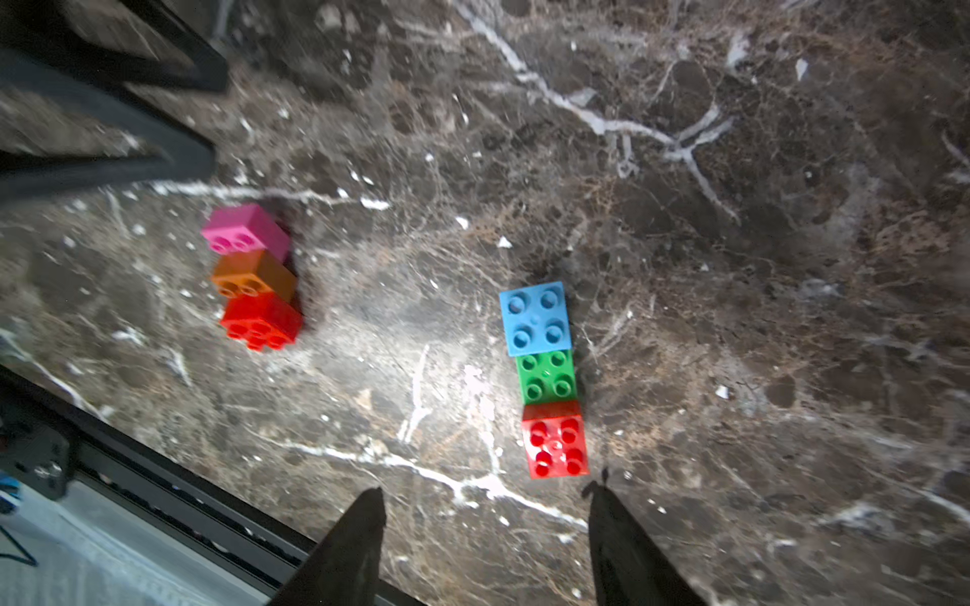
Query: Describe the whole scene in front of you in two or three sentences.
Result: A brown and grey marbled surface with pale veins fills most of the view. A row of blue, green and red studded bricks lies near the middle, and pink, orange and red ones sit together to the left. Dark gripper fingers show at the bottom and upper left, and a black rail crosses the lower left corner.
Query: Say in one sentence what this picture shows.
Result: Colourful toy bricks sit in two groups on a dark marbled surface, with black gripper fingers reaching in from the edges.
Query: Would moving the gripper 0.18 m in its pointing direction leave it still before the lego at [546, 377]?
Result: no
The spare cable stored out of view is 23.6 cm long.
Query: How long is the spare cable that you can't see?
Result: 23.6 cm
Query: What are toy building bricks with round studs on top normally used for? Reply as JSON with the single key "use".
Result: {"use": "snapping together to build toy structures and models"}
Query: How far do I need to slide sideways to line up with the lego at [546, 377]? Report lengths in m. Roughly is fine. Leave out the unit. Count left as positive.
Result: -0.04
